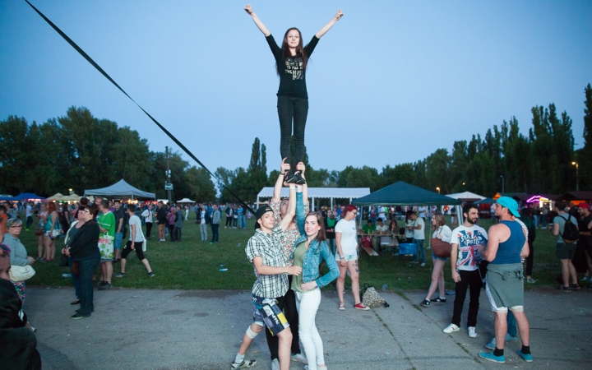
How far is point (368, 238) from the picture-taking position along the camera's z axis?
558 inches

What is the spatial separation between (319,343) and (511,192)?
5741 centimetres

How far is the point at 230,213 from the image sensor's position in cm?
2888

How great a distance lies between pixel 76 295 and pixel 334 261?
5992 mm

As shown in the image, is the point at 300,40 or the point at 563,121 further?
the point at 563,121

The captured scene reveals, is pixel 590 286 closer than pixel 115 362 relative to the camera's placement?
No

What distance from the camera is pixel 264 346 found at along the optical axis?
5180 millimetres

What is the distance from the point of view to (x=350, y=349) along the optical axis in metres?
4.93

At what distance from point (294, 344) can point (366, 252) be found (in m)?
9.95

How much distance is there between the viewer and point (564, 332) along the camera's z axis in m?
5.61

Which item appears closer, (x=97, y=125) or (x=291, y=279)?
(x=291, y=279)

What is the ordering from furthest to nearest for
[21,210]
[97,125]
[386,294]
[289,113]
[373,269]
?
1. [97,125]
2. [21,210]
3. [373,269]
4. [386,294]
5. [289,113]

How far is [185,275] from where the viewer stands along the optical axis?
1003 cm

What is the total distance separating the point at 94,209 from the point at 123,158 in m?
48.0

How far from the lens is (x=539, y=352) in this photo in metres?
4.84

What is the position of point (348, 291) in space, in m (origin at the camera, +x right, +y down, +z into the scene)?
(1.20, 2.45, 8.56)

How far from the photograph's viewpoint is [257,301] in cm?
387

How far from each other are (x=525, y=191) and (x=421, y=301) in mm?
54351

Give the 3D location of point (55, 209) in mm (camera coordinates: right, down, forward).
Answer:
(-8002, 807, 12398)

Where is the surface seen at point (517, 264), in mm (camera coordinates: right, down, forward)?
(2669, 956, 4488)

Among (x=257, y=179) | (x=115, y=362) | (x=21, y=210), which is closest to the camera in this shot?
(x=115, y=362)

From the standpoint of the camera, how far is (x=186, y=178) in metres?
67.1

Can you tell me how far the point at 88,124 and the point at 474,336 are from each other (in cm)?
5904
